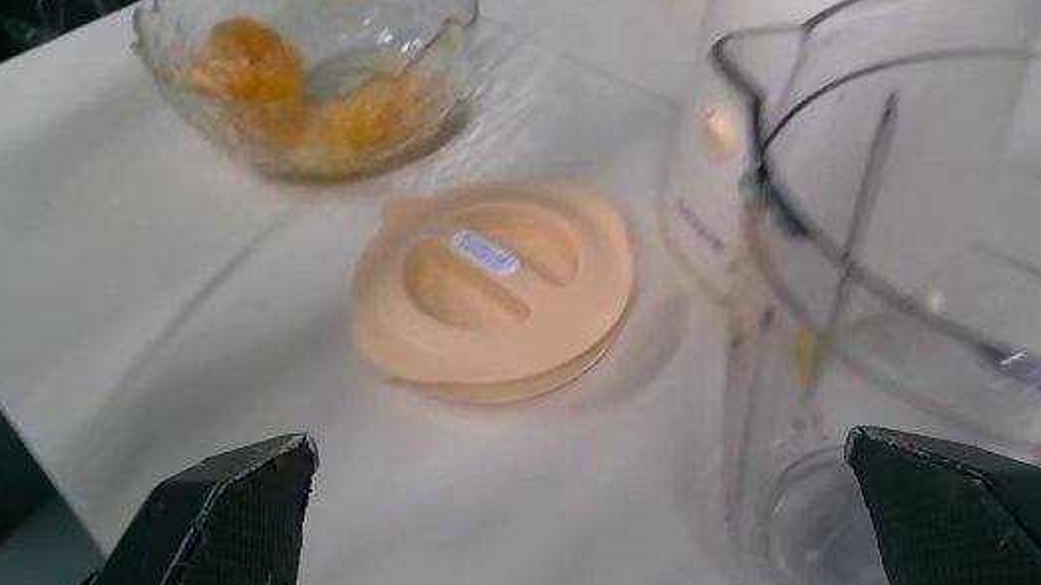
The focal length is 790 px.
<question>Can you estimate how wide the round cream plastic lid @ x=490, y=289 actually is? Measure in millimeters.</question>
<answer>127</answer>
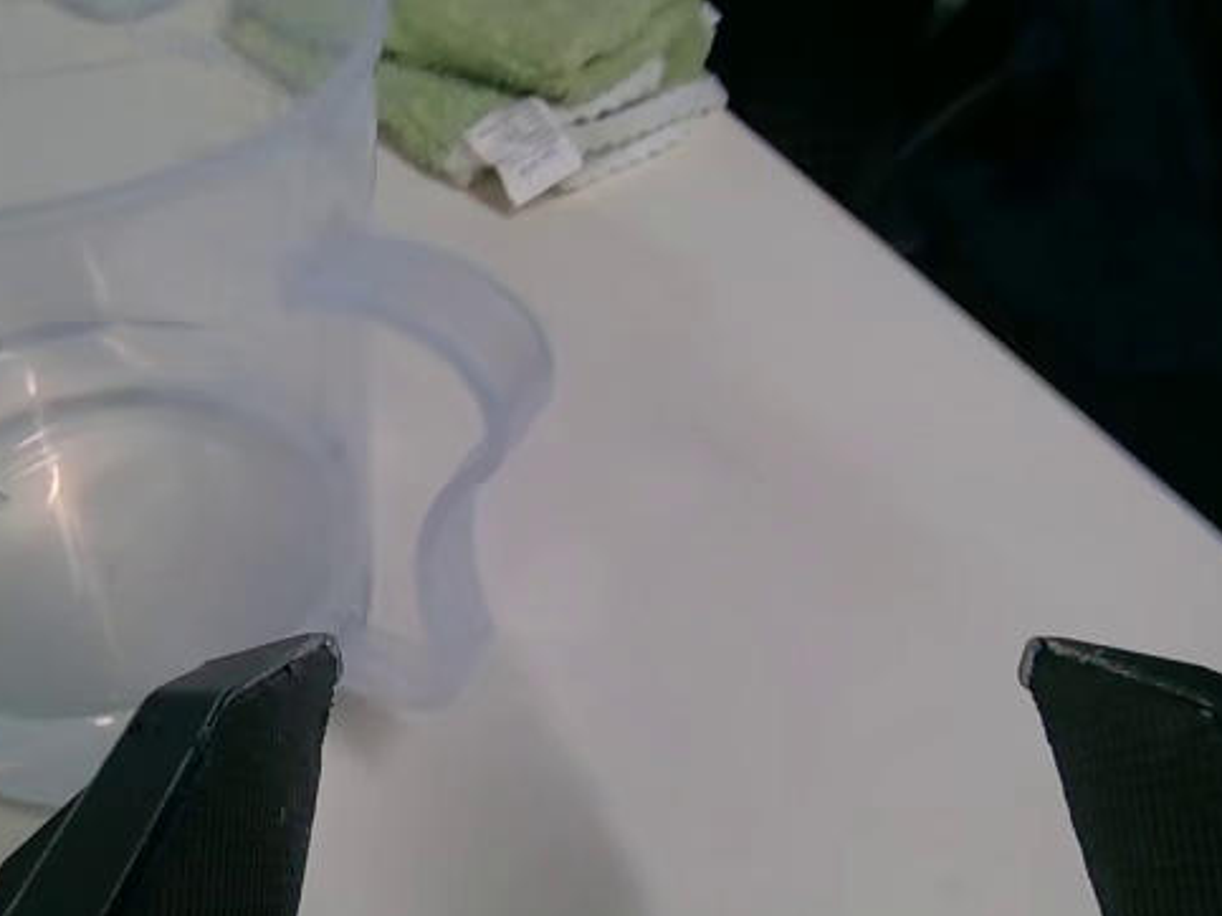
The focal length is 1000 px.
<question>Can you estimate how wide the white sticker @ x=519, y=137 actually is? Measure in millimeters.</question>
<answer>24</answer>
